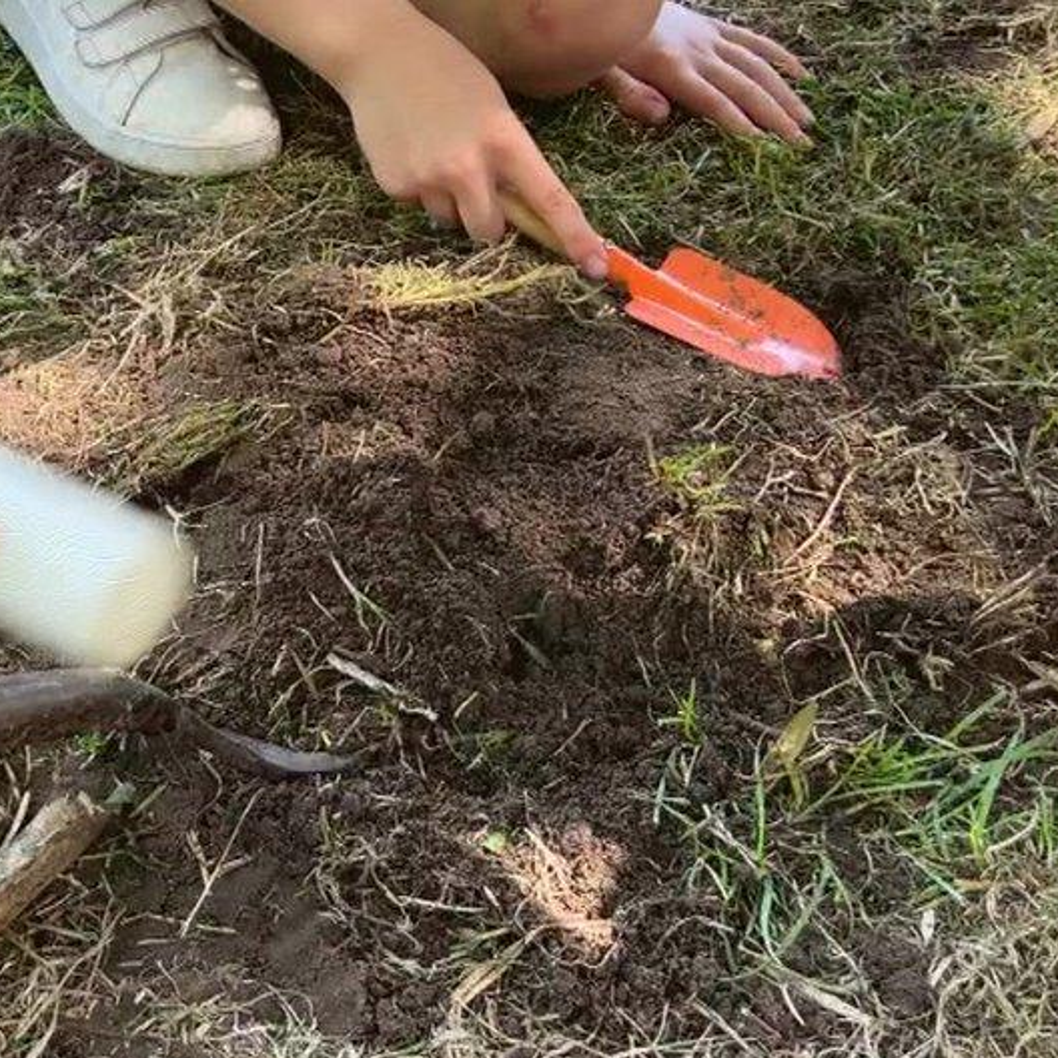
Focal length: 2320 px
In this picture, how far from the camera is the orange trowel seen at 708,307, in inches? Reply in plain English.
That's 36.1 in.
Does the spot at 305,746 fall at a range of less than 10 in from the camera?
No
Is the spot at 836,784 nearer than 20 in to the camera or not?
No
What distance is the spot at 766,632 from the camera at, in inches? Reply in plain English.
Maybe 32.4 in.
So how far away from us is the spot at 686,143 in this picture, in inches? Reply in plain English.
It's about 40.0 in away.
